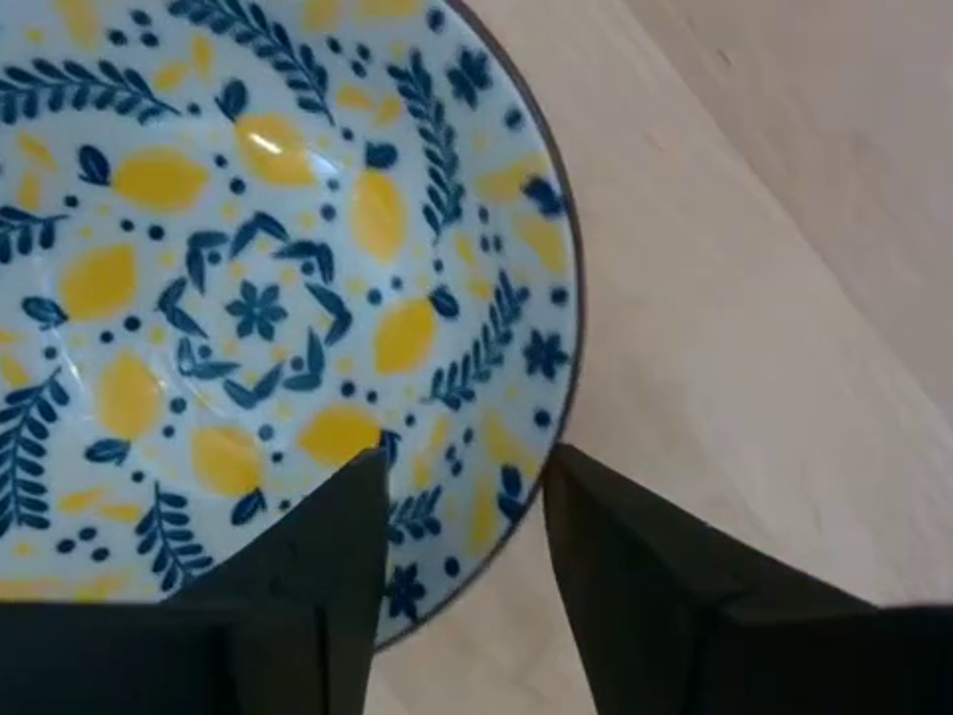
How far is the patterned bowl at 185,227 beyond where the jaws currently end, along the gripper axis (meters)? 0.043 m
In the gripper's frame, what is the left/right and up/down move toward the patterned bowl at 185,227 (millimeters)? 57 mm left, 34 mm up
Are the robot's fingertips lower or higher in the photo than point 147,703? higher
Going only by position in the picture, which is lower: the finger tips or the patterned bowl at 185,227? the finger tips
